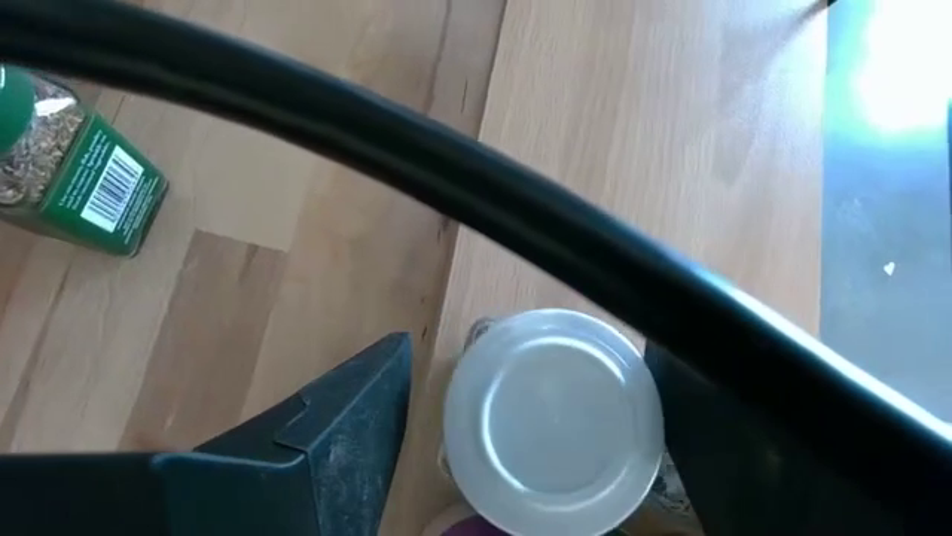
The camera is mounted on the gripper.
To bring the tool in line with the green-lidded spice jar, nudge it left.
The depth of the green-lidded spice jar is seventeen centimetres.
